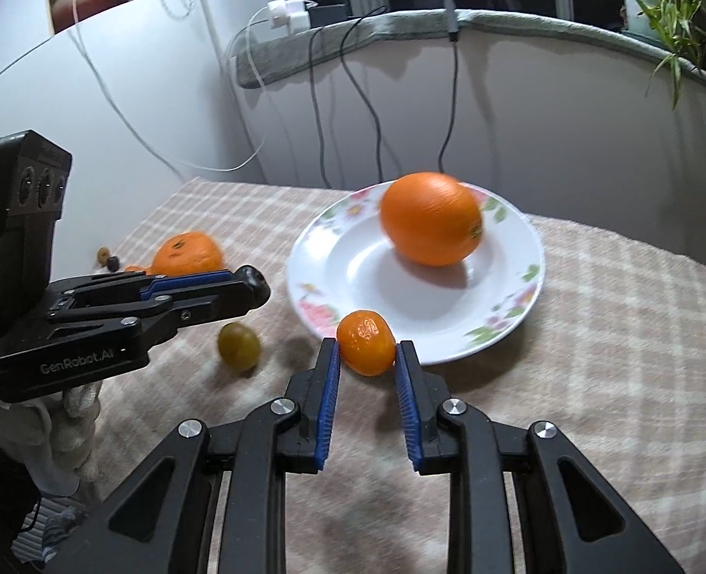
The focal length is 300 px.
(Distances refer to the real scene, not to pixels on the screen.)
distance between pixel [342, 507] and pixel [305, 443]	9.4 centimeters
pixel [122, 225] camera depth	40.0 centimeters
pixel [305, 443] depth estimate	7.2 centimeters
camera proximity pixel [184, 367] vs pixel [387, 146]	Pixel [184, 367]
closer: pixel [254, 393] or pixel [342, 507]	Pixel [342, 507]
